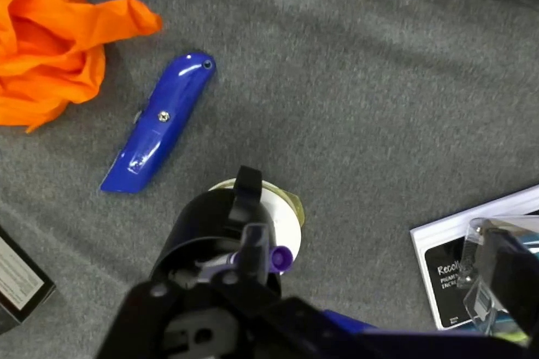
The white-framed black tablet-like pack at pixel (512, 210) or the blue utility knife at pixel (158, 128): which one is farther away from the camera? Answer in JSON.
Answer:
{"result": "white-framed black tablet-like pack"}
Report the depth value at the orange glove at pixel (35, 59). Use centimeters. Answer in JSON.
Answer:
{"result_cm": 25.7}
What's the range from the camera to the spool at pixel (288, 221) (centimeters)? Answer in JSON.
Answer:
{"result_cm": 35.0}
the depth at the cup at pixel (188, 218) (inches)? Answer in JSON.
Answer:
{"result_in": 10.6}
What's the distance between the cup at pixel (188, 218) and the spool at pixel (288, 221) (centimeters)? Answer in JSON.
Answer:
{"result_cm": 10.3}
